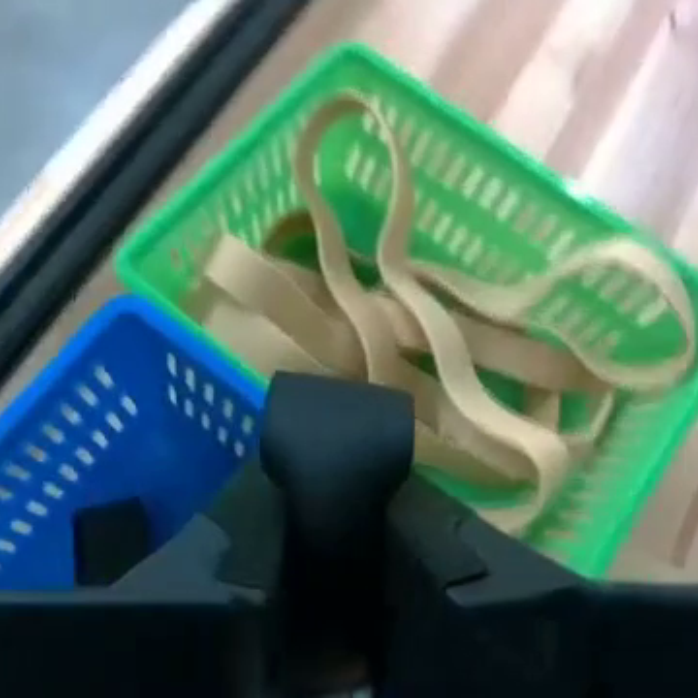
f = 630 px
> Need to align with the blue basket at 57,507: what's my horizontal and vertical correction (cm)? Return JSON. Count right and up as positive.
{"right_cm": -7.6, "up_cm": -5.9}
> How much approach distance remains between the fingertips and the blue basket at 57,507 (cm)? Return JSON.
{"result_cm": 7.4}
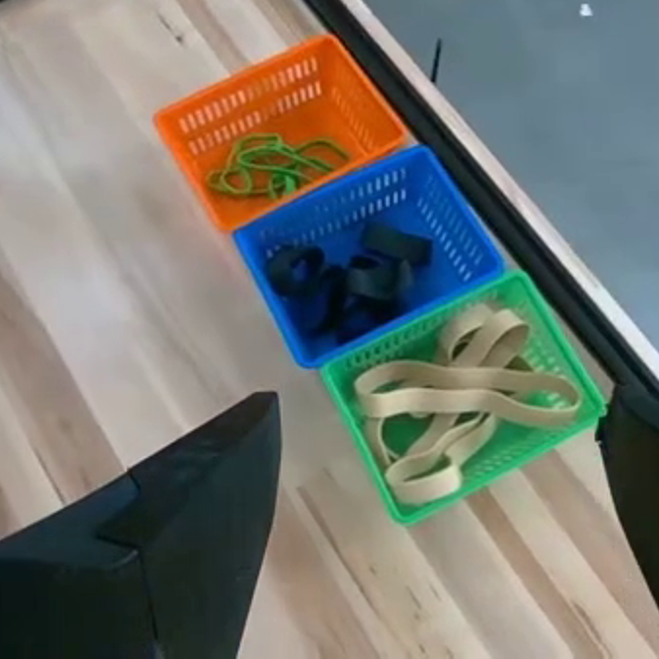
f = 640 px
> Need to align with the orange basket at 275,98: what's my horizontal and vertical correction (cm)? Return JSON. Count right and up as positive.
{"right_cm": -10.0, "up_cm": 3.8}
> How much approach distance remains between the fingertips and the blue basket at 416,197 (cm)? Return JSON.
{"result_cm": 39.5}
